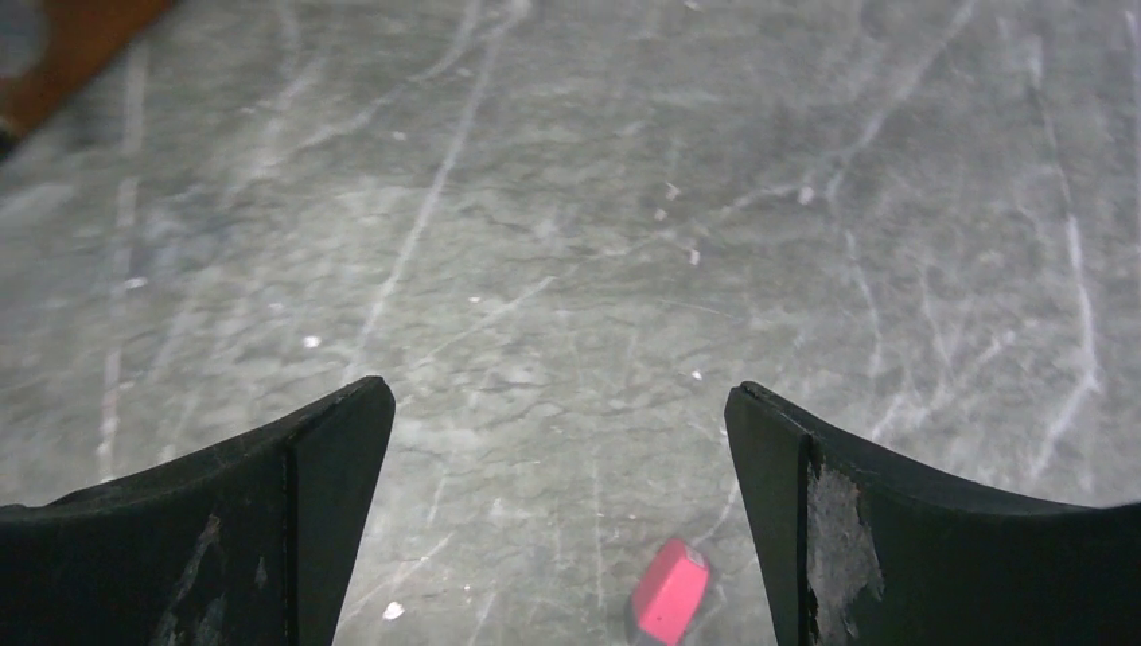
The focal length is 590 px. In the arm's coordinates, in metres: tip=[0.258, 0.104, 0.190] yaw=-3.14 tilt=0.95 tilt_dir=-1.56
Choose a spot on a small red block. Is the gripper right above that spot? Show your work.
Small red block: at (668, 595)
Going straight down, the gripper lands at: (575, 378)
Gap right in the image ≈ 0.046 m
Gap up in the image ≈ -0.105 m
Image right, in the arm's axes = (cos(yaw), sin(yaw)) = (cos(-3.14), sin(-3.14)) = (-1.000, -0.002)
Image up, in the arm's axes = (-sin(yaw), cos(yaw)) = (0.002, -1.000)
Move = gap right × image right + gap up × image up = 0.046 × (-1.000, -0.002) + (-0.105) × (0.002, -1.000) = (-0.046, 0.105) m
Target = tip + move = (0.258, 0.104) + (-0.046, 0.105) = (0.212, 0.209) m
Length of the move = √((-0.046)² + 0.105²) = 0.115 m
Lined up (within 0.02 m)? 0.115 ≥ 0.02, so no
